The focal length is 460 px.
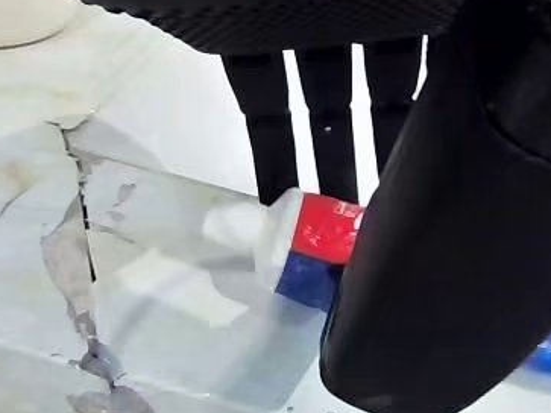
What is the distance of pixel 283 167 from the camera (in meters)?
0.148

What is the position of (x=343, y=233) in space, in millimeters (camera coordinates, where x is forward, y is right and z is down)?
(144, 21, 8)

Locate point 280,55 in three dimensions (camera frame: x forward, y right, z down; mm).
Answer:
(124, 1, -41)

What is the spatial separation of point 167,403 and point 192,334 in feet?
0.077

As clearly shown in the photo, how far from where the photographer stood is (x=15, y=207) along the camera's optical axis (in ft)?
0.710

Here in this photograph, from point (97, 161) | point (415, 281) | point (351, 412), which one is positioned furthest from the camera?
point (97, 161)

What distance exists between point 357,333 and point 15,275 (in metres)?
0.160

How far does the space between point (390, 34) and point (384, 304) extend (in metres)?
0.044

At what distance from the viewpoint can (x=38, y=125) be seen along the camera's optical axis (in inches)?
9.82

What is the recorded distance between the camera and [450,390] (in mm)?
76

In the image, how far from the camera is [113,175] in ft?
0.766

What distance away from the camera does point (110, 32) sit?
0.303 meters

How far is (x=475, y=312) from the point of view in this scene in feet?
0.206

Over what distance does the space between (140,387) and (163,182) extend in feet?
0.304

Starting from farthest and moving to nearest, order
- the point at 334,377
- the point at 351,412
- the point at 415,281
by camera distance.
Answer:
1. the point at 351,412
2. the point at 334,377
3. the point at 415,281

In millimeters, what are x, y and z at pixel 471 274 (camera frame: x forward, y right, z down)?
(59, 27, 9)

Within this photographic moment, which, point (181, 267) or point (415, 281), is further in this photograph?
point (181, 267)

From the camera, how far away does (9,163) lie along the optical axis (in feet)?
0.761

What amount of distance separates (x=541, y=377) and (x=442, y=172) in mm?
166

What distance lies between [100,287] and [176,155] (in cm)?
7.7

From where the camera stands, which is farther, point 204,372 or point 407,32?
point 204,372

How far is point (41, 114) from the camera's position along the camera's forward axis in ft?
0.835

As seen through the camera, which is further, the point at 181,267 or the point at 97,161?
the point at 97,161
